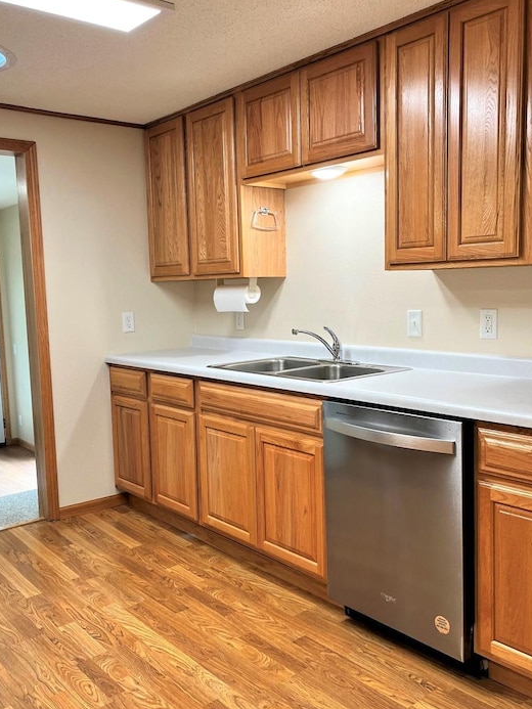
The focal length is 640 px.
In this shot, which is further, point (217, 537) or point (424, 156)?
point (217, 537)

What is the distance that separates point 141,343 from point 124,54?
1857mm

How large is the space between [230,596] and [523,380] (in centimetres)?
151

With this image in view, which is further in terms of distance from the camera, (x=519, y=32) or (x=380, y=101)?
(x=380, y=101)

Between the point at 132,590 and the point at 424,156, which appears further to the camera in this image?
the point at 132,590

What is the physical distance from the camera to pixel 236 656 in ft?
7.65

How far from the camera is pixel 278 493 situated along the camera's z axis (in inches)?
109

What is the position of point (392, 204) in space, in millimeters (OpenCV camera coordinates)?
(499, -594, 2546)

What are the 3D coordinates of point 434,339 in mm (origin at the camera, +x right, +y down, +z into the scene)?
(740, -68, 2840)

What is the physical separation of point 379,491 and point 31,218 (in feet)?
8.17

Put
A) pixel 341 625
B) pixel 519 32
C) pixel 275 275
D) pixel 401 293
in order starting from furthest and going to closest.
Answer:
1. pixel 275 275
2. pixel 401 293
3. pixel 341 625
4. pixel 519 32

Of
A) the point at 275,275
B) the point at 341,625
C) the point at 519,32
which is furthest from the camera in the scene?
the point at 275,275

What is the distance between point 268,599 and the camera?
9.03 ft

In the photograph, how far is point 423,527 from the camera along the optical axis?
2153 millimetres

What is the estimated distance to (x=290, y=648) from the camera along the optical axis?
237cm

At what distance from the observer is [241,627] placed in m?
2.52

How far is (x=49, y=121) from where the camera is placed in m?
3.61

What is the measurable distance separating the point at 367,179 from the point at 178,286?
1647mm

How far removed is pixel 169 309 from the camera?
4.21m

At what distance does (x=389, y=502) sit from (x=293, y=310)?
4.99ft

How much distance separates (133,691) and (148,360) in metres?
1.84

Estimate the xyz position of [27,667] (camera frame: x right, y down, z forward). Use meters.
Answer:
(-0.86, 1.12, 2.30)

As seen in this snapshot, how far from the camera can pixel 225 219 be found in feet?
11.2
